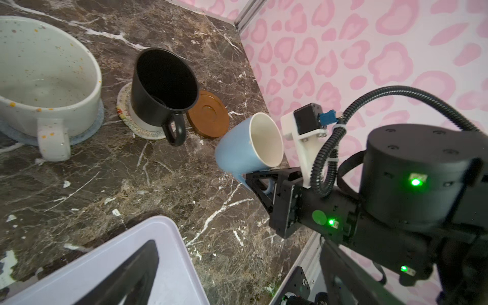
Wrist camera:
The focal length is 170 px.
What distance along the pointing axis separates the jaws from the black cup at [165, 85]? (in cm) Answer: 25.4 cm forward.
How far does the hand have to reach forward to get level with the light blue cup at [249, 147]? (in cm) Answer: 15.7 cm along the approach axis.
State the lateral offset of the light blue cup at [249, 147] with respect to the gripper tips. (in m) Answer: 0.020 m right, approximately.
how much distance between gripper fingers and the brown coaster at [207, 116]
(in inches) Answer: Distance is 13.0 in.
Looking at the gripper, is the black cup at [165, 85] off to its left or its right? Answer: Hmm, left.
